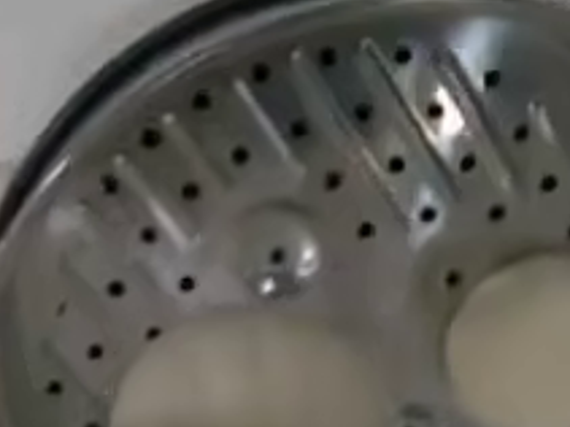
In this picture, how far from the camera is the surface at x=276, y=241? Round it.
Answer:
0.35 meters.
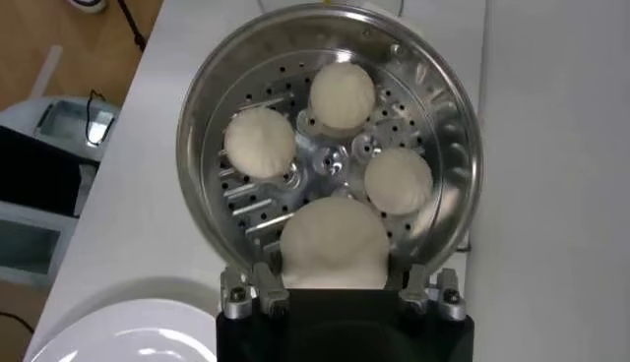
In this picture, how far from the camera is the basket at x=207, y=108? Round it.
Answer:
0.34 meters.
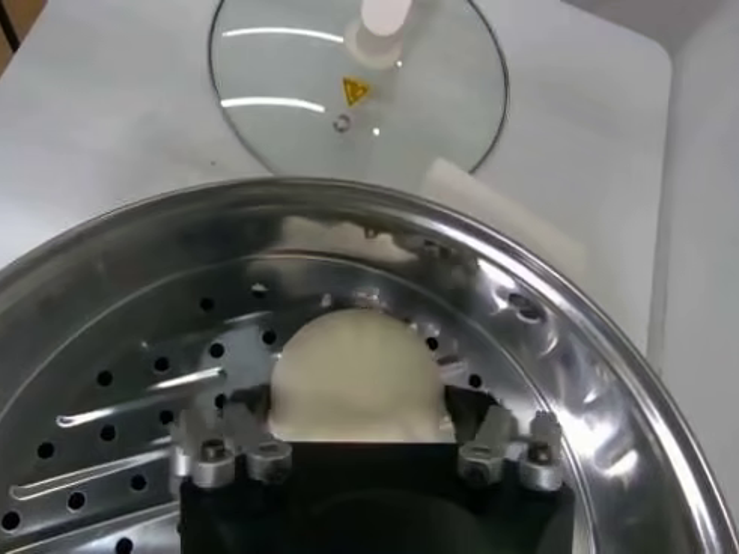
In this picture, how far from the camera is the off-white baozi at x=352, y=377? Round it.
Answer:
0.22 meters.
